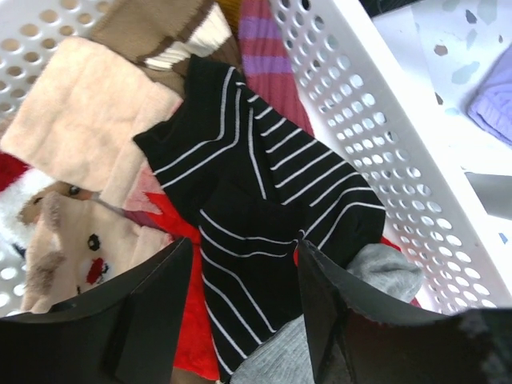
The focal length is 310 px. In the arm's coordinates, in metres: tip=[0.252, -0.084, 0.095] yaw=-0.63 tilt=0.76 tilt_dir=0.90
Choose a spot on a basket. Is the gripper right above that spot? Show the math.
Basket: at (360, 100)
Going straight down, the gripper lands at: (244, 232)
Offset right in the picture ≈ 0.063 m
Offset up in the picture ≈ 0.073 m
Picture right, in the arm's axes = (cos(yaw), sin(yaw)) = (cos(-0.63), sin(-0.63)) = (0.808, -0.589)
Picture up, in the arm's axes = (-sin(yaw), cos(yaw)) = (0.589, 0.808)
Move = offset right × picture right + offset up × picture up = 0.063 × (0.808, -0.589) + 0.073 × (0.589, 0.808) = (0.094, 0.022) m
Goal = tip + move = (0.252, -0.084) + (0.094, 0.022) = (0.346, -0.062) m
Length of the move = √(0.094² + 0.022²) = 0.097 m
Lined up (within 0.02 m)? 0.097 ≥ 0.02, so no
